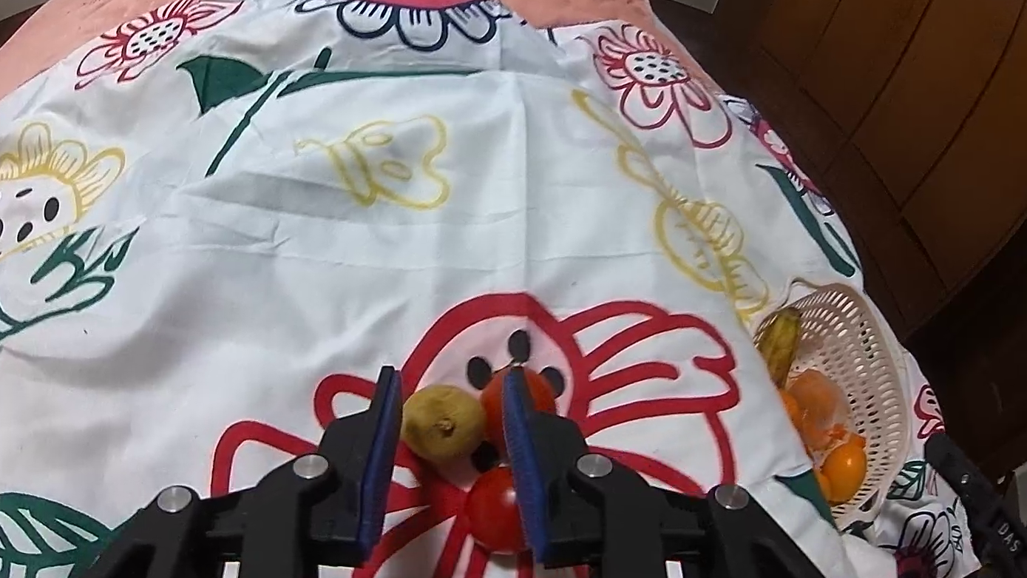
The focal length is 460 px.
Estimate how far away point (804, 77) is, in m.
1.443
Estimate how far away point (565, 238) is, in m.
0.197
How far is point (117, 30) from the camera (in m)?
0.382
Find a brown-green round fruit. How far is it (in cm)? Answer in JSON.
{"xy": [443, 428], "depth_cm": 13.6}
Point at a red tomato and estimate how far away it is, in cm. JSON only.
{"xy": [492, 508], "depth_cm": 12.3}
